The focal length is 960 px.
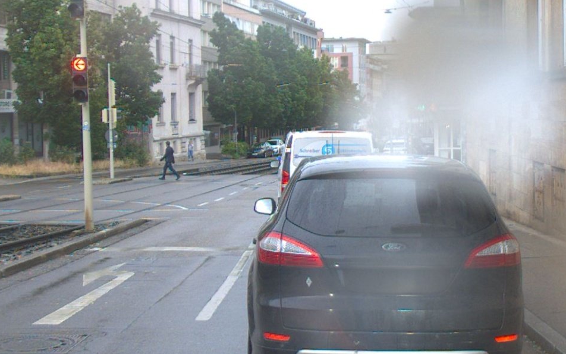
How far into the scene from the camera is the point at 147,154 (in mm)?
66685

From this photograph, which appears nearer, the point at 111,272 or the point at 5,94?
the point at 111,272

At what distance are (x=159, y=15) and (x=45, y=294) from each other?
64.7 meters

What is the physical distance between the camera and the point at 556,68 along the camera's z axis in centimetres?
1496

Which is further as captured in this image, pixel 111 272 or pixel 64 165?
pixel 64 165

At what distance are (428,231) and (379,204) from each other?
0.32m

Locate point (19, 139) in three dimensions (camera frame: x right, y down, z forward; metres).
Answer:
(-16.36, -2.25, 61.19)

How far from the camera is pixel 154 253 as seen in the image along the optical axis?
1482 centimetres

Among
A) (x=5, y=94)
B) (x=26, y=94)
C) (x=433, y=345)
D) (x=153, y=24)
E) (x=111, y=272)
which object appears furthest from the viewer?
(x=153, y=24)

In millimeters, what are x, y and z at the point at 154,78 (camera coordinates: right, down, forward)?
(-8621, -6345, 65279)

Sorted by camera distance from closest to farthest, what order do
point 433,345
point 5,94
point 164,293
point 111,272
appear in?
point 433,345, point 164,293, point 111,272, point 5,94

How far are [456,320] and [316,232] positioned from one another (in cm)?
94

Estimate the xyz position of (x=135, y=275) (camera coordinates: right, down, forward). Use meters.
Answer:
(-1.83, 1.16, 12.16)

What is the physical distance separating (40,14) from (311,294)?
167ft

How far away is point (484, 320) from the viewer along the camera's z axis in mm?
5532

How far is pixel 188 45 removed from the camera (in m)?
80.5

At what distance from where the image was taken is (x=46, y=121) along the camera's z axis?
55313 mm

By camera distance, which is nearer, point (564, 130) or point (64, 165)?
point (564, 130)

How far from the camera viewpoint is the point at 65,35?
5373 centimetres

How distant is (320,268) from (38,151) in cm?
6066

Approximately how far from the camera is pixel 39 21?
177 feet

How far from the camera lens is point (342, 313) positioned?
18.1ft

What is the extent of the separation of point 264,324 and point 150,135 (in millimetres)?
68129
